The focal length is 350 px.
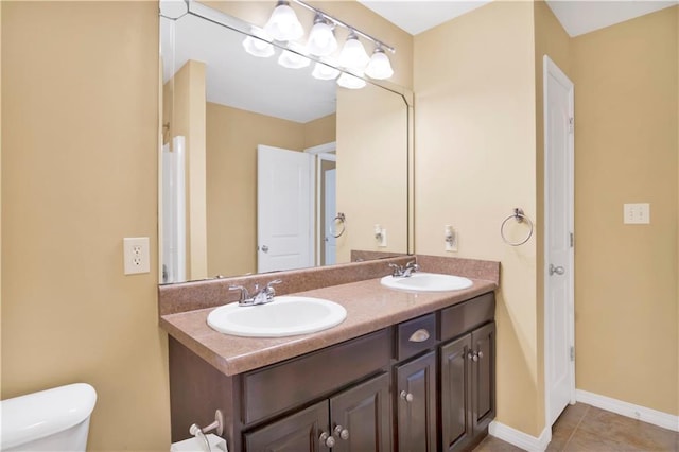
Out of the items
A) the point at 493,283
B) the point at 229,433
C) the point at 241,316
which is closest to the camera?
the point at 229,433

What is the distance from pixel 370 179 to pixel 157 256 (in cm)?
130

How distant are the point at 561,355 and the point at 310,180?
1.79 m

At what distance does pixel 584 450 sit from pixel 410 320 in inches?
50.9

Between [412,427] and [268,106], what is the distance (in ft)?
4.87

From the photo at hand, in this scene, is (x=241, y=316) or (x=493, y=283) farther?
(x=493, y=283)

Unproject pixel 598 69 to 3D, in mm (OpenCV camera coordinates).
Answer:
(1598, -964, 2152)

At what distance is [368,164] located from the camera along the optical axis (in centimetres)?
213

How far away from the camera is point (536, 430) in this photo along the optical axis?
1.72 m

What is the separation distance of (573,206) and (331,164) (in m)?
1.58

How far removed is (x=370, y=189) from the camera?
2131 millimetres

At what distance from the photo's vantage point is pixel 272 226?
1630 mm

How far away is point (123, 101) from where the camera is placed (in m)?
1.15

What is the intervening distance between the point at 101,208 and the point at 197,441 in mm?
758

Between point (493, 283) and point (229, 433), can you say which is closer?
point (229, 433)

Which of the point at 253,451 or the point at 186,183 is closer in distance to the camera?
the point at 253,451

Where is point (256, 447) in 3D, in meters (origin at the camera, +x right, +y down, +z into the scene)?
(-0.21, 0.56, 0.89)

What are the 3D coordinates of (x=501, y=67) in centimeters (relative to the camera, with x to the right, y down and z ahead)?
(86, -84, 185)

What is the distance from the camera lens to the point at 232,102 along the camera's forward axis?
149 cm

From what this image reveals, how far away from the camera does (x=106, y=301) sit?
111 cm

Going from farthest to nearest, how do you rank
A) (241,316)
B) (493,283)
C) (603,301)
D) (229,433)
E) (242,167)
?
1. (603,301)
2. (493,283)
3. (242,167)
4. (241,316)
5. (229,433)

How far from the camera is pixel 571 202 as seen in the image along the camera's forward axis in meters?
2.20

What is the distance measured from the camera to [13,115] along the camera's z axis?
3.17 ft
